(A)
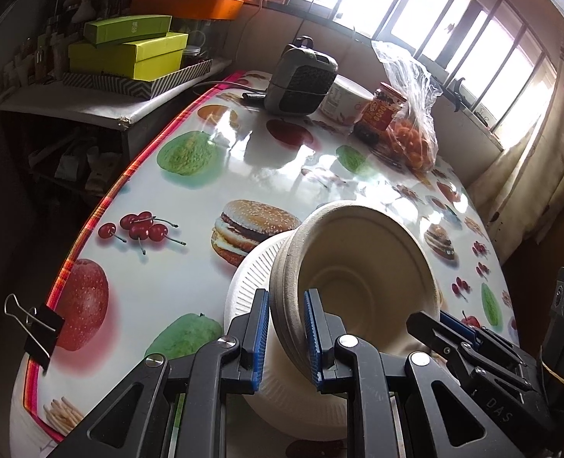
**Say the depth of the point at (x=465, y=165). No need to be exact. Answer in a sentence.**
The depth of the point at (x=465, y=165) is 27 in.

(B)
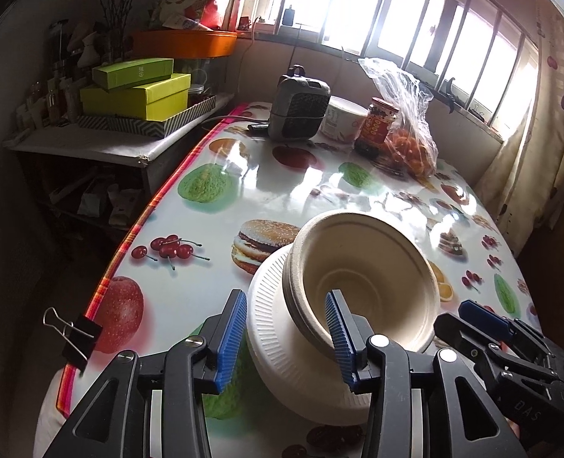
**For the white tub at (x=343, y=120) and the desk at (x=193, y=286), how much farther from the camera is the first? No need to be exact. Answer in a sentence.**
The extra depth of the white tub at (x=343, y=120) over the desk at (x=193, y=286) is 11 in.

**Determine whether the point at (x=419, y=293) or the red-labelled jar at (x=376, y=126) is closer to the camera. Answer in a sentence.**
Looking at the point at (x=419, y=293) and the red-labelled jar at (x=376, y=126), what sits nearer the lens is the point at (x=419, y=293).

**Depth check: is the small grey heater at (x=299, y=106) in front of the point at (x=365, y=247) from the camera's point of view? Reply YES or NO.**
NO

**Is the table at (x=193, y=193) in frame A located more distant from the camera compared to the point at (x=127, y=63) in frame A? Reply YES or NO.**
NO

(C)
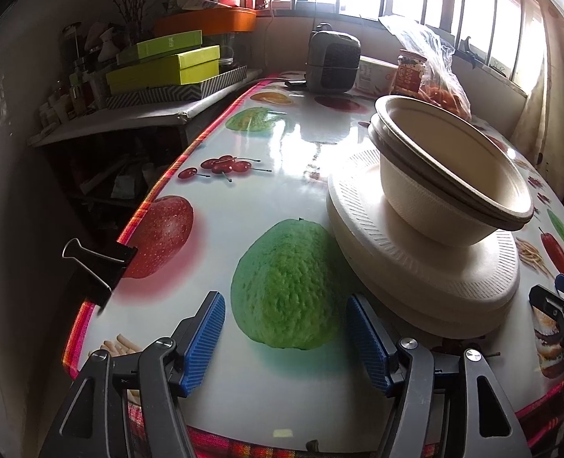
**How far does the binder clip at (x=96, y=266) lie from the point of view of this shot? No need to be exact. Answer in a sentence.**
The camera depth at the binder clip at (x=96, y=266) is 5 in.

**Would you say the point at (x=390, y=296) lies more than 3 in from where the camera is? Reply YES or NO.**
YES

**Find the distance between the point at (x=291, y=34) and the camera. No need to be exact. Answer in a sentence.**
In this image, the depth of the point at (x=291, y=34) is roughly 22 in.

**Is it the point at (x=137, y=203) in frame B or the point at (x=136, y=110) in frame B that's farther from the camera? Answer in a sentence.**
Seen from the camera, of the point at (x=137, y=203) in frame B and the point at (x=136, y=110) in frame B the further one is the point at (x=137, y=203) in frame B.

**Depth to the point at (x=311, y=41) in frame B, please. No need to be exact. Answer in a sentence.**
The camera is separated from the point at (x=311, y=41) in frame B by 22 in.

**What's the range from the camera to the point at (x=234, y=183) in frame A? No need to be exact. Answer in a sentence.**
The camera is separated from the point at (x=234, y=183) in frame A by 10 in.

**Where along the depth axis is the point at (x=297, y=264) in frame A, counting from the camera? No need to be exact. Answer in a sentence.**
The point at (x=297, y=264) in frame A is at a depth of 5 in.

